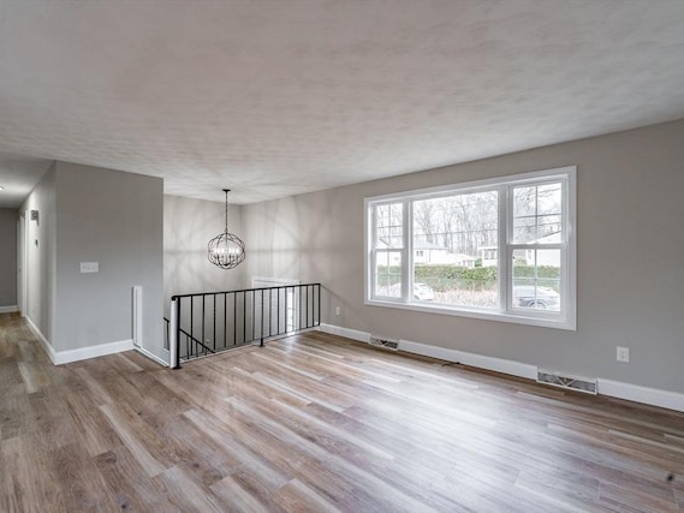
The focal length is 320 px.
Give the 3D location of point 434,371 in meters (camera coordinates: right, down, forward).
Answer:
(1.04, 1.31, 3.69)

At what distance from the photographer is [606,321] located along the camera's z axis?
3.13 m

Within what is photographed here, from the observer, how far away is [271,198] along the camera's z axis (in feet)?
21.3

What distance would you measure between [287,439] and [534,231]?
3.18 meters

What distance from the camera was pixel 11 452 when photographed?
2106mm

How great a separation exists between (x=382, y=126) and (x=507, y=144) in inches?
55.7

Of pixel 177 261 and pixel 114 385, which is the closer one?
pixel 114 385

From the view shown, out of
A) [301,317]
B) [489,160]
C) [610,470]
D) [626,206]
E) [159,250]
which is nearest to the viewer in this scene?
[610,470]

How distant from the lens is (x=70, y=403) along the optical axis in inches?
111

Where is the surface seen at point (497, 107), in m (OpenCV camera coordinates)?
(1.19, -1.15, 2.54)

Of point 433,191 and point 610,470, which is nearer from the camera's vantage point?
point 610,470

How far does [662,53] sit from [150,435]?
408 cm

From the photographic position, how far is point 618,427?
2.57 m

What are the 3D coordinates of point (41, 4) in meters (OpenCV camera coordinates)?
(-1.35, -1.13, 1.40)

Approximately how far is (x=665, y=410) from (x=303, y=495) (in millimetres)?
3143

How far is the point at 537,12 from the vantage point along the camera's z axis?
157cm

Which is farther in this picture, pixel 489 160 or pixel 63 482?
pixel 489 160

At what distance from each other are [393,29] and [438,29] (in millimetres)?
227

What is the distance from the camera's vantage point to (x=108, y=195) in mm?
4198

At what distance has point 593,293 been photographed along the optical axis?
319 centimetres

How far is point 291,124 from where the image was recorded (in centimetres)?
283

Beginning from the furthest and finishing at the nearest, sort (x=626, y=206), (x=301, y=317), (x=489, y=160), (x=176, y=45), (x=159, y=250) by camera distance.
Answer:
(x=301, y=317)
(x=159, y=250)
(x=489, y=160)
(x=626, y=206)
(x=176, y=45)

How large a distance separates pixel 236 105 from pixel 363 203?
2.81 m
